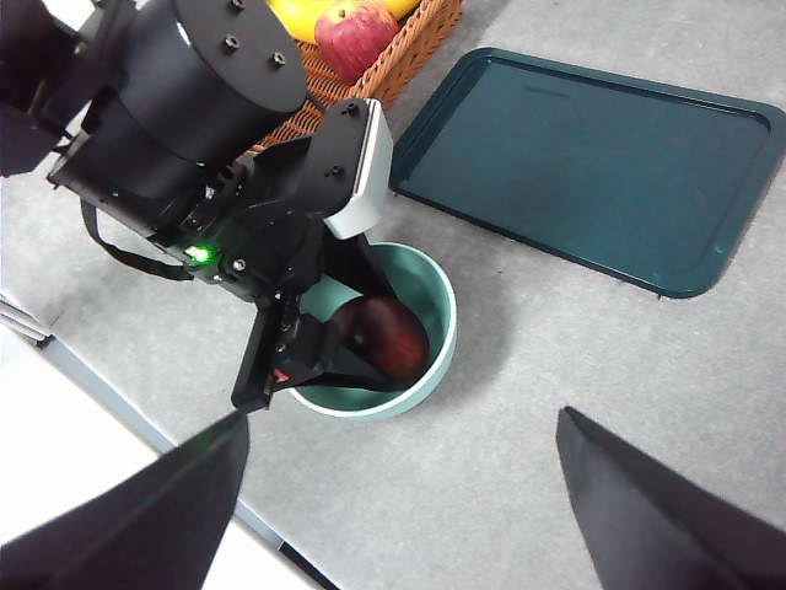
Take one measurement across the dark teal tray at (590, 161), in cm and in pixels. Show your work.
Actual span: about 27.1 cm
Edge pixels: (433, 94), (755, 215)
Apparent span = sqrt((755 - 433)^2 + (215 - 94)^2) = 344 px
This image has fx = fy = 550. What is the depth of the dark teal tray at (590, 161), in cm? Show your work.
Depth = focal length * actual span / apparent span = 550 * 27.1 / 344 = 43.3 cm
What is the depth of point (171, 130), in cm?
20.2
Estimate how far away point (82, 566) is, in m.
0.069
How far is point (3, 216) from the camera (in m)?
0.616
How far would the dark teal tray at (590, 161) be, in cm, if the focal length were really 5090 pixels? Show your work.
Depth = focal length * actual span / apparent span = 5090 * 27.1 / 344 = 401.0 cm
